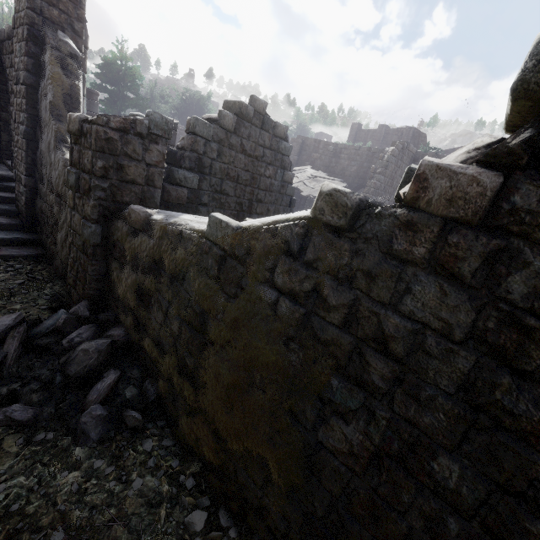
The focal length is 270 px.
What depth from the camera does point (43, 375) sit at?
14.9ft

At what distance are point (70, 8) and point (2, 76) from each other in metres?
6.04

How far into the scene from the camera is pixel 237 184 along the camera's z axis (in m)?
8.07

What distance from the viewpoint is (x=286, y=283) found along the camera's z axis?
2.98m

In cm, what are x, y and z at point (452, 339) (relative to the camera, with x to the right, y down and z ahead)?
(140, 54, 208)

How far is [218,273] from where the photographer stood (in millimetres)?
3668

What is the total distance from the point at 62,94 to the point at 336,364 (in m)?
9.81

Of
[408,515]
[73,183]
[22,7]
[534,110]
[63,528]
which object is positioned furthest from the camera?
[22,7]

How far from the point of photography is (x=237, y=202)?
8.37m

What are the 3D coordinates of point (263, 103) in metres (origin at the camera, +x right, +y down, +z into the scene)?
(-0.18, -4.66, 7.55)

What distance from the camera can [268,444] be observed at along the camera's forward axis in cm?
325

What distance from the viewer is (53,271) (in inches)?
313

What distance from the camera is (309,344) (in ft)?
9.27

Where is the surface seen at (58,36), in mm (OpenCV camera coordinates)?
(-5587, -6167, 7137)

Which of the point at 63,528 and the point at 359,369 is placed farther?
the point at 63,528

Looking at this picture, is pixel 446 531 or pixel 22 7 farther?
pixel 22 7

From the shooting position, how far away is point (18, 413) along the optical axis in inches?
158

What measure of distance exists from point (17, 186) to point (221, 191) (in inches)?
284

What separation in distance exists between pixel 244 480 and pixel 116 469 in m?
1.84

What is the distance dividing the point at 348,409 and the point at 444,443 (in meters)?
0.79

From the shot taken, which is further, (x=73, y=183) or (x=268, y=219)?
(x=73, y=183)

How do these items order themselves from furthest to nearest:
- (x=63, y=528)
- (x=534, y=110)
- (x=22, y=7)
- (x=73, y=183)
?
(x=22, y=7), (x=73, y=183), (x=63, y=528), (x=534, y=110)

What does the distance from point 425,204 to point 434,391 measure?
4.91ft
